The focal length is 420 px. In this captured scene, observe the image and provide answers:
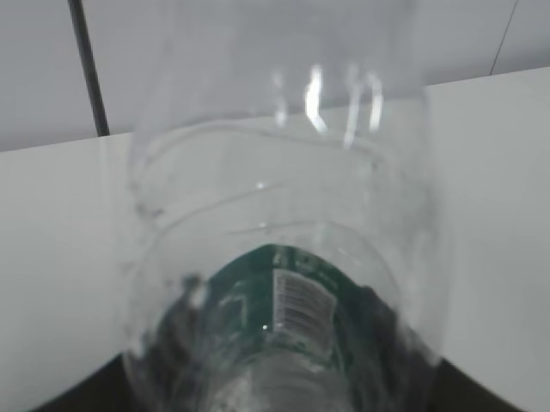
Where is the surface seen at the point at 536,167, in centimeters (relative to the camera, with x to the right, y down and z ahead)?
(18.2, -1.7, 29.7)

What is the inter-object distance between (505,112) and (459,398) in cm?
35.5

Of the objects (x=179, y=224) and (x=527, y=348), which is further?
(x=179, y=224)

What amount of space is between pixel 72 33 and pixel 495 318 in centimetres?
28.2

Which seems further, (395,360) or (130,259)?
(130,259)

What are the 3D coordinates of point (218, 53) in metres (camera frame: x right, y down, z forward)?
(-0.041, -0.100, 0.306)

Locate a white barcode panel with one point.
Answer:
(296, 302)

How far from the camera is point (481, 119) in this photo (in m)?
0.35

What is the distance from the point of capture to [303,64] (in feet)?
1.12

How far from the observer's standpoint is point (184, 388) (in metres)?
0.09

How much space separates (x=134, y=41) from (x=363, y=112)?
0.611 ft

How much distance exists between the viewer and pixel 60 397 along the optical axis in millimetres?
68

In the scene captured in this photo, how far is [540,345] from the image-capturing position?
0.18m

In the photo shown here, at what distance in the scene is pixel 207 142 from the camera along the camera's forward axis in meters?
0.30

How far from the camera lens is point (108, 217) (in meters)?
0.23

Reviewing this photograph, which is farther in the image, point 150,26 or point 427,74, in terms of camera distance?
point 427,74

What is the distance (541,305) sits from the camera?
201mm

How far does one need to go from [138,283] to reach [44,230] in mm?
67
